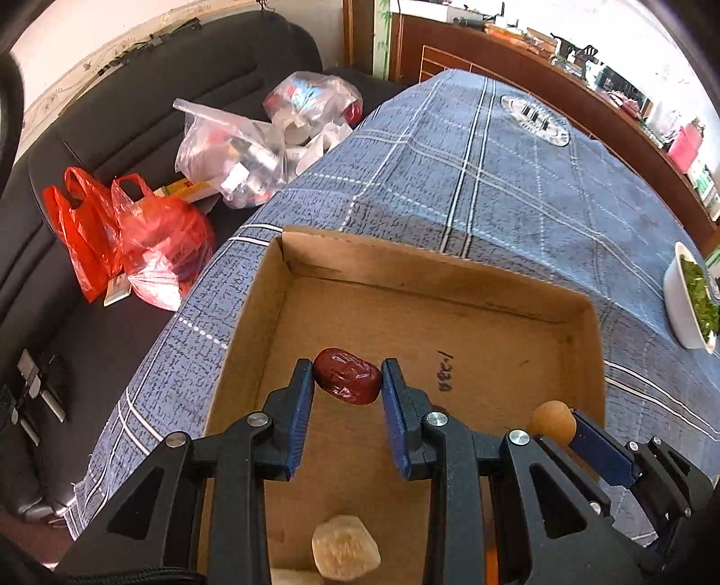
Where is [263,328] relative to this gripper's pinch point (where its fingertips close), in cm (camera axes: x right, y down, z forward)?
(-4.1, -1.8, 0.6)

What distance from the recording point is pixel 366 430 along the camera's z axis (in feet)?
0.419

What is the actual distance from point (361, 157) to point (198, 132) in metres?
0.554

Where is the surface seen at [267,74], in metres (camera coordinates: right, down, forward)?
(-0.253, -0.711, 0.657)

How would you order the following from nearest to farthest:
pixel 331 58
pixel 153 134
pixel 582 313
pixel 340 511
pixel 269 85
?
1. pixel 340 511
2. pixel 582 313
3. pixel 153 134
4. pixel 269 85
5. pixel 331 58

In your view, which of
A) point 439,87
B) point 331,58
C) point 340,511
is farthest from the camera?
point 331,58

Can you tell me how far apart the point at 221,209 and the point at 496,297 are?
0.643 m

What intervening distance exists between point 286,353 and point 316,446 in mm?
52

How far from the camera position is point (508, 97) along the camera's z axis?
0.297 m

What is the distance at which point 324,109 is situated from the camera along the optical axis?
0.584 m

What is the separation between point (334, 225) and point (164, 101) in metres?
0.784

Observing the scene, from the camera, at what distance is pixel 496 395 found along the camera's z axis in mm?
135

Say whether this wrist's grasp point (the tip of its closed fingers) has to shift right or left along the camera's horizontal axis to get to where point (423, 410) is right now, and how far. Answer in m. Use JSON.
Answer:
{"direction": "right", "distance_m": 0.025}

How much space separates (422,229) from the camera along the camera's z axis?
17.8 centimetres

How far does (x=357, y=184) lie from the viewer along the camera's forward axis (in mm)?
200

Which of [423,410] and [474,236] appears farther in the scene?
[474,236]

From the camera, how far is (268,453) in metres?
0.068

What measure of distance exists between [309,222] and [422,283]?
88 millimetres

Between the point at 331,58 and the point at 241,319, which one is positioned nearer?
the point at 241,319

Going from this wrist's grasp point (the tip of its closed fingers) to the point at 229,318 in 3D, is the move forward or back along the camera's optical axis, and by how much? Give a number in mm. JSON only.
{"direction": "forward", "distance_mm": 21}

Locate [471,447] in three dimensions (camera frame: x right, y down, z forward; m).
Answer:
(0.034, 0.042, 0.062)

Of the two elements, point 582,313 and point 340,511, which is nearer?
point 340,511

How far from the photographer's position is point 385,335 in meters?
0.150

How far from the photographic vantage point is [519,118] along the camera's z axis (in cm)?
27.6

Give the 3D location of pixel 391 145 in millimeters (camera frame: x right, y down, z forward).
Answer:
(41, -136, 224)

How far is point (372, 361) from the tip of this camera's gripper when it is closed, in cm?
2.0

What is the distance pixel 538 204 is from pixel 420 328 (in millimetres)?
184
